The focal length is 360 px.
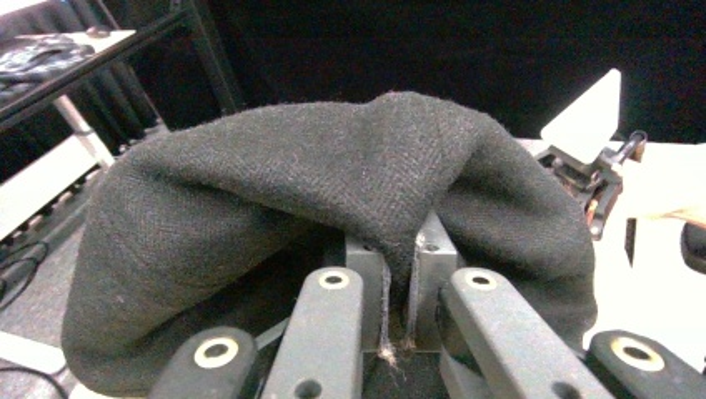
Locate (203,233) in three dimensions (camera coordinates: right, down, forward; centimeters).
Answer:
(-3.5, 0.8, 8.5)

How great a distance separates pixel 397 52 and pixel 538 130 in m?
0.642

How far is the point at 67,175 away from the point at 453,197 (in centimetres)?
191.6

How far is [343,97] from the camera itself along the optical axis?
1.511 m

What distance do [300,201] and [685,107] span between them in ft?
5.551

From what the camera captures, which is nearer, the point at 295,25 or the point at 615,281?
the point at 615,281

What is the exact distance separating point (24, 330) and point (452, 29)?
1854 millimetres

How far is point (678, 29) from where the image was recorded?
108.6cm

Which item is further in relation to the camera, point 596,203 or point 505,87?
point 505,87

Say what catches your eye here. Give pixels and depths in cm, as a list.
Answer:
- fabric [333,200]: 7.9 cm

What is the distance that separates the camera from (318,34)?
132.0 centimetres

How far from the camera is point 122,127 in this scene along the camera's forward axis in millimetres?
2061

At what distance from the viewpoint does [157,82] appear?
55.54 inches

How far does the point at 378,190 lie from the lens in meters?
0.080

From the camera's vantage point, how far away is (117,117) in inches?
79.57

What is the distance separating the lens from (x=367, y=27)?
1264 mm

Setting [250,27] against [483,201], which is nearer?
[483,201]

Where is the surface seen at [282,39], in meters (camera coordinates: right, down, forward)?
(-0.269, -0.610, 1.364)
